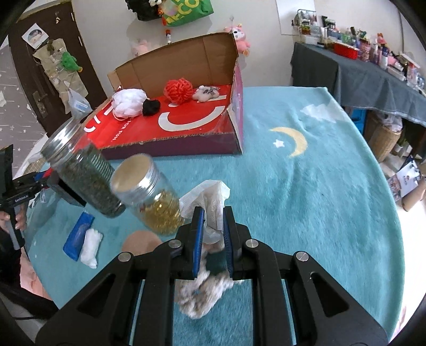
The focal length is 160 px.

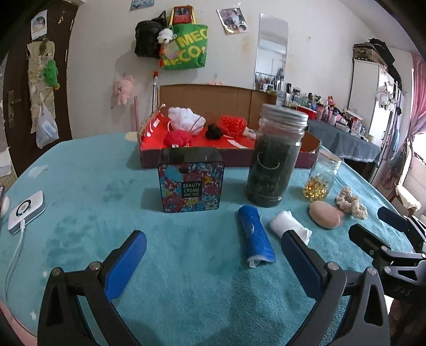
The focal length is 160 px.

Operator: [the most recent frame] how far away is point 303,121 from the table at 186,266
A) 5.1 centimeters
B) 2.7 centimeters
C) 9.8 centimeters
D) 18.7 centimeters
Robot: D) 18.7 centimeters
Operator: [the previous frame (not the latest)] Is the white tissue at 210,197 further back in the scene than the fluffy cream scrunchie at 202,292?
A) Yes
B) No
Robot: A) Yes
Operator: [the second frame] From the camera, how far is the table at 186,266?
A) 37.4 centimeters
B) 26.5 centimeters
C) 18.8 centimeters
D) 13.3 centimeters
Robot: D) 13.3 centimeters
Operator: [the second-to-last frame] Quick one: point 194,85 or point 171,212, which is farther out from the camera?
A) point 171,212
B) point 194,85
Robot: B) point 194,85
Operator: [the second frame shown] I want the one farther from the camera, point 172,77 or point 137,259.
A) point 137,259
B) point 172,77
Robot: B) point 172,77
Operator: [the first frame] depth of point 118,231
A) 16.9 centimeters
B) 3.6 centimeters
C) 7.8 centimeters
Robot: A) 16.9 centimeters
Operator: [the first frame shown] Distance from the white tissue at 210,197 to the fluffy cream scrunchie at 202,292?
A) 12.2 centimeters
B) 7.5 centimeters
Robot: B) 7.5 centimeters
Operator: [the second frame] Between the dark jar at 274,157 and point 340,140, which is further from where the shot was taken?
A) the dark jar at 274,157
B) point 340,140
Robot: B) point 340,140
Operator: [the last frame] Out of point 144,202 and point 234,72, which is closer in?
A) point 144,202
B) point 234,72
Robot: A) point 144,202
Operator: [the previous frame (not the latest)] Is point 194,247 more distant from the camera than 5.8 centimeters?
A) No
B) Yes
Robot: B) Yes
